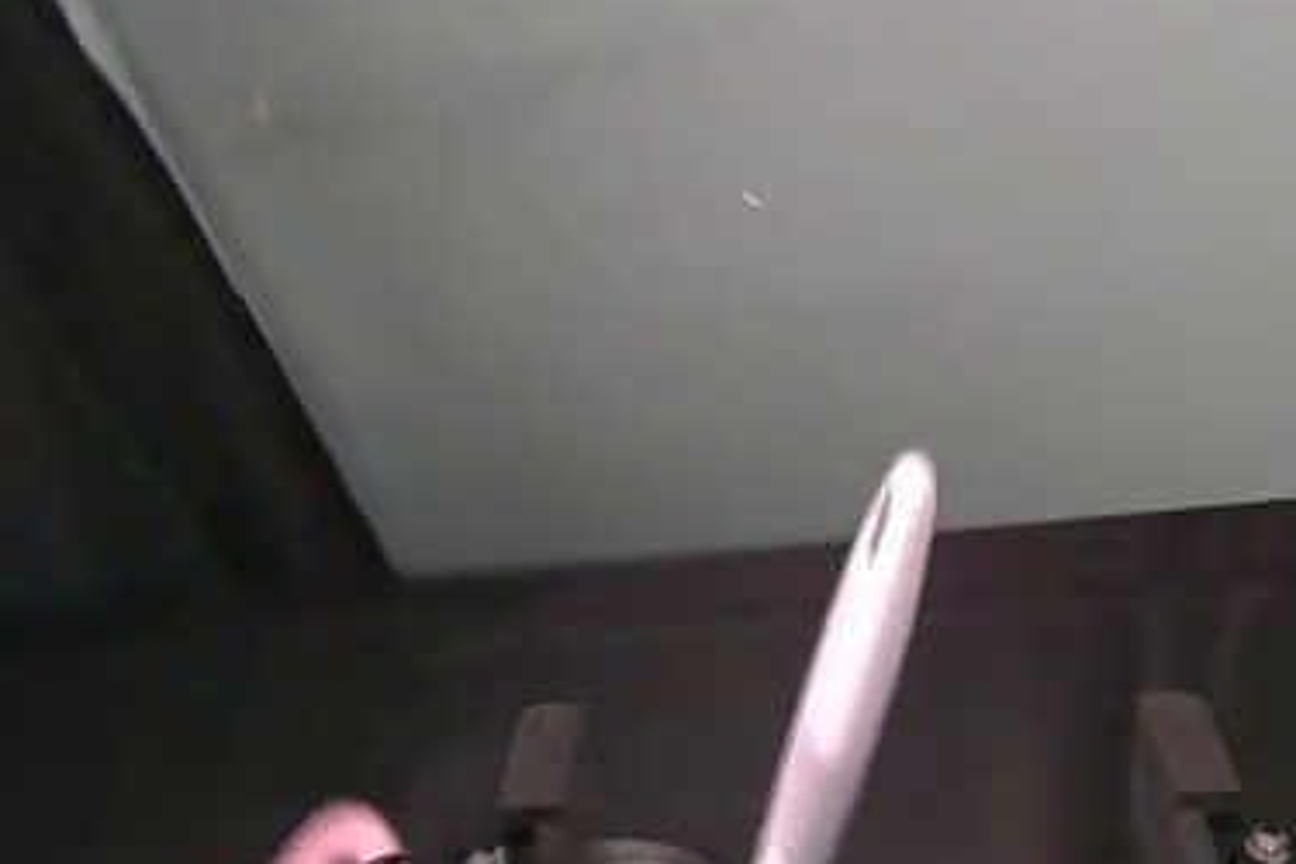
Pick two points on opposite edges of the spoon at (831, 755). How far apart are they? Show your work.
Physical span ≈ 1.2 cm
Endpoints: (786, 740), (865, 767)
Apparent span = √((865 − 786)² + (767 − 740)²) = 83 px
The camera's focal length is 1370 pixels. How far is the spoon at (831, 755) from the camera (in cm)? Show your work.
Depth = focal length × physical span / apparent span = 1370 × 1.2 / 83 = 19.8 cm
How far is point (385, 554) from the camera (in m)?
1.072
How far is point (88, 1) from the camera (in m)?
0.929
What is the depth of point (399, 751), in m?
0.484
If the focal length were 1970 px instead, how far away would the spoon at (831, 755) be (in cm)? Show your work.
Depth = focal length × physical span / apparent span = 1970 × 1.2 / 83 = 28.5 cm
